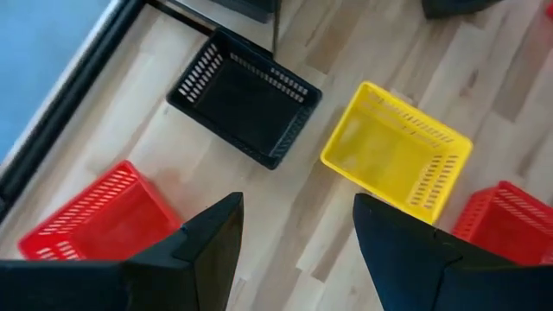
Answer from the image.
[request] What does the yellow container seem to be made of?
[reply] Plastic
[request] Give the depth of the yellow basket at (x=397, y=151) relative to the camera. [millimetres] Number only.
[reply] 385
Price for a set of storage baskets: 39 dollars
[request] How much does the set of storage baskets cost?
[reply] The set costs 39 dollars.
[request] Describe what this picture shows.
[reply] A gripper's two dark fingers reach over a wood-look floor where black, yellow and red baskets are spread out.
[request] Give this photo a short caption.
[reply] Colourful baskets on a wooden floor
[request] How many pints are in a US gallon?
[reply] 8 pints
